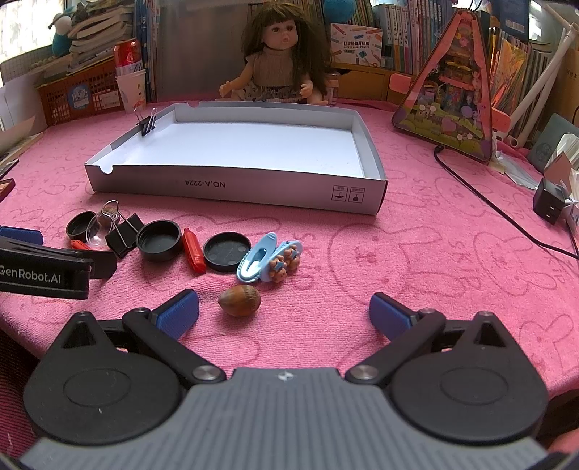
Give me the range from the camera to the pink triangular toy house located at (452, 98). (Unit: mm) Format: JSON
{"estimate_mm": 341}
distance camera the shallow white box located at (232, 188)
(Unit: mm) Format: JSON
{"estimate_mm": 225}
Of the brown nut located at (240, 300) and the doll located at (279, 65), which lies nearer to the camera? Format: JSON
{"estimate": "brown nut"}
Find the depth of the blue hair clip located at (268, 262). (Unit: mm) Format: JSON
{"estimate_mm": 163}
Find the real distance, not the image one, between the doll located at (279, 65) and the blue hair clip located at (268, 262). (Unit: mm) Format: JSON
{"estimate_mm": 450}
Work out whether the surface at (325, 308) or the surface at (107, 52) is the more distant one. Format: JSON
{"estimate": "surface at (107, 52)"}
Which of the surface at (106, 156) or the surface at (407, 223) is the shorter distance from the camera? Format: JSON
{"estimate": "surface at (407, 223)"}
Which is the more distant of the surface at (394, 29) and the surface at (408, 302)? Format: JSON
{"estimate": "surface at (394, 29)"}
